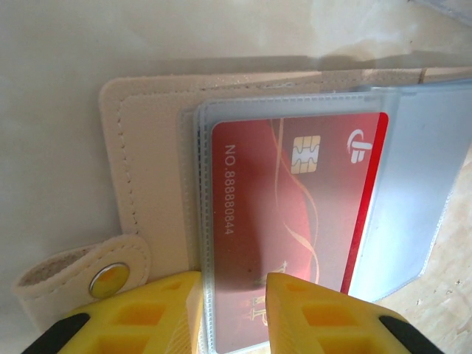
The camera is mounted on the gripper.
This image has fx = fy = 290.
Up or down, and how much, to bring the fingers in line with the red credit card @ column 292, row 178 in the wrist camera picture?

3.5cm up.

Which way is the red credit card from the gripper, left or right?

Right.

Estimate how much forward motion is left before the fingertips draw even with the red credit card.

0.6cm.

